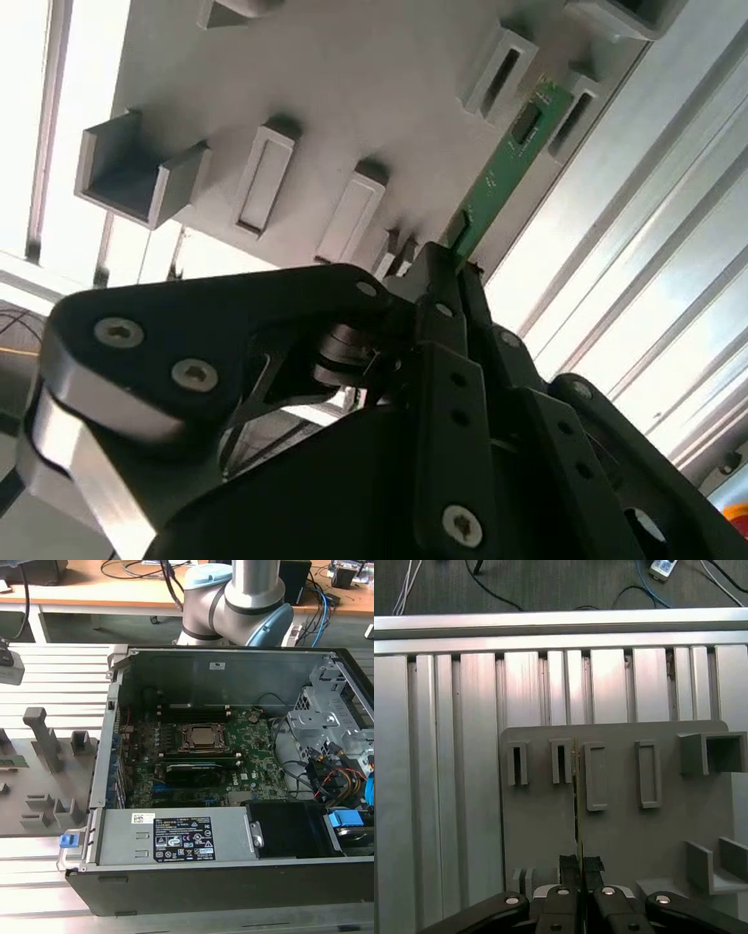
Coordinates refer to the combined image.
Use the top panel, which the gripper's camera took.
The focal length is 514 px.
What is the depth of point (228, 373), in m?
0.08
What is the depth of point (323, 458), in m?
0.07
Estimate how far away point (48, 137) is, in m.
0.26
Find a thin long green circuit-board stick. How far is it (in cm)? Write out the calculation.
Pixel: (507, 167)
Opposite edges: (451, 248), (561, 87)
Apparent size = √((561 - 451)² + (248 - 87)²) = 195 px
Actual size ≈ 5.8 cm
Distance from the camera = focal length · actual size / apparent size = 514 · 5.8 / 195 = 15.3 cm
